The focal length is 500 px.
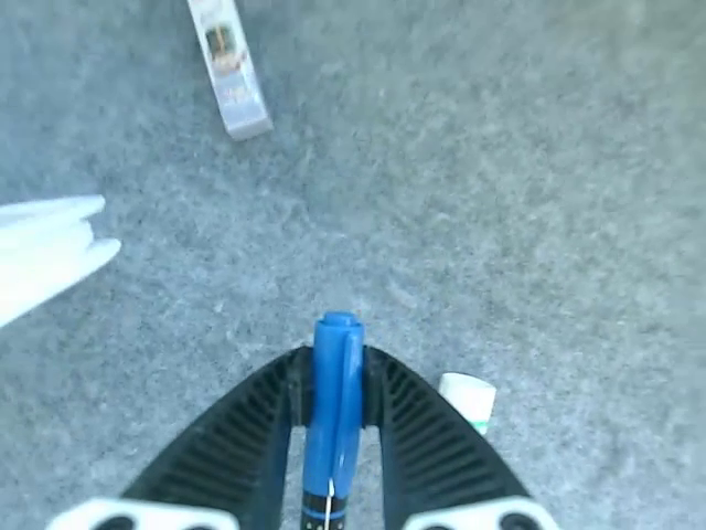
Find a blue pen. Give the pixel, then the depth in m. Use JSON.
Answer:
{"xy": [337, 409], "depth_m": 0.122}

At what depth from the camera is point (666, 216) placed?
0.624 feet

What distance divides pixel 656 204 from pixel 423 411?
0.141m

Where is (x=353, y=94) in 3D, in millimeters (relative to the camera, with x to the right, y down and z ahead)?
(-5, -66, 192)

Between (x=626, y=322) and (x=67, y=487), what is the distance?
22.7cm

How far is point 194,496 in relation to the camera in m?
0.080

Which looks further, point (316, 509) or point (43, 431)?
point (43, 431)

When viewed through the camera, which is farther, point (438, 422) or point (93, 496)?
point (93, 496)

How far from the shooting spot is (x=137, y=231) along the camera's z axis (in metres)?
0.194

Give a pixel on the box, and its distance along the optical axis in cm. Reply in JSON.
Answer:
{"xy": [228, 70], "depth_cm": 18.1}

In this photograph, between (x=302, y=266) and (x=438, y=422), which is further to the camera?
(x=302, y=266)

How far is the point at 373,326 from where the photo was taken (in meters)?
0.193

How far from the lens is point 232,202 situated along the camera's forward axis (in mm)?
193

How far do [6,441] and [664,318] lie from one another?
0.861 feet

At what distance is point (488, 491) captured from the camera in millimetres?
82

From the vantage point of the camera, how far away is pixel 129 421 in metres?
0.195

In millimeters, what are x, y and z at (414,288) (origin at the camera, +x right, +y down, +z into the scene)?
(18, 9, 193)

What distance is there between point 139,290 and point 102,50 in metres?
0.095

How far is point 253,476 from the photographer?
8.6 cm
